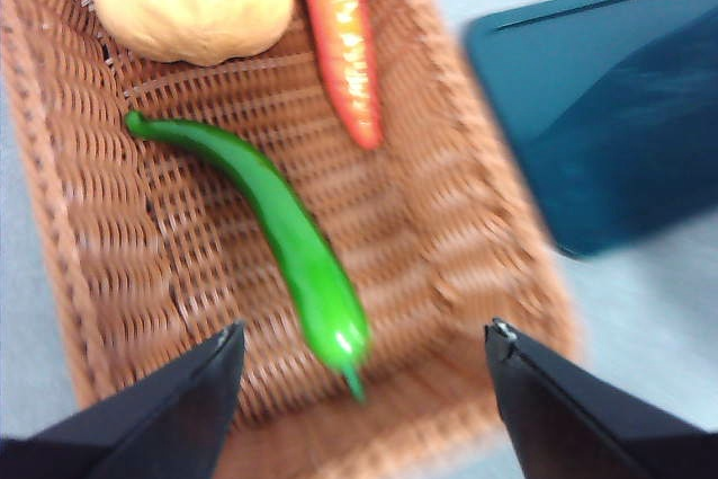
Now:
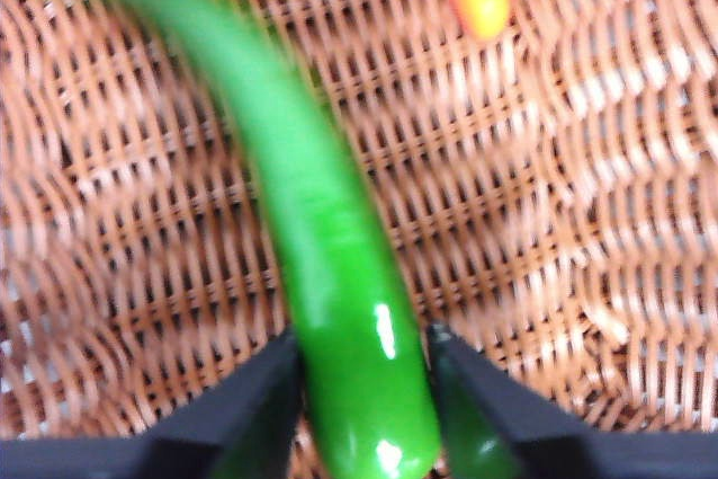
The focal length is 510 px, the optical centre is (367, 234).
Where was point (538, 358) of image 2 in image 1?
[408, 311]
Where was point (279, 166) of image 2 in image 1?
[269, 202]
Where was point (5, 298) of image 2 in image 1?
[128, 270]
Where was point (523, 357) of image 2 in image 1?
[400, 310]
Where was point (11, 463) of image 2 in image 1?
on the gripper
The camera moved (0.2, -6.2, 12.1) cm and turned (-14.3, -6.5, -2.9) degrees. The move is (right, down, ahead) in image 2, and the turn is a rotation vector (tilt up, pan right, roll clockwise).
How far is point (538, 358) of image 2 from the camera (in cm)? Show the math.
In image 1: (408, 311)
Lens distortion: small
With the camera's turn undone = (408, 311) rotated by (14.3, 6.5, 2.9) degrees = (466, 187)
Disparity in y = 187 - 358 = -171 px
Pixels from centre = 187 - 234 = -47 px
Depth = (focal length · move down - pixels from centre · move ahead) / disparity = (510 · (-6.2) - (-47) · 12.1) / (-171) = (-3162 - (-568.7)) / (-171) = -2593.3 / (-171) = 15.2 cm
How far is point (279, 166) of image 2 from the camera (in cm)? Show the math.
In image 1: (269, 202)
Lens distortion: small
With the camera's turn undone = (269, 202) rotated by (14.3, 6.5, 2.9) degrees = (330, 67)
Disparity in y = 67 - 166 = -99 px
Pixels from centre = 67 - 234 = -167 px
Depth = (focal length · move down - pixels from centre · move ahead) / disparity = (510 · (-6.2) - (-167) · 12.1) / (-99) = (-3162 - (-2020.7)) / (-99) = -1141.3 / (-99) = 11.5 cm
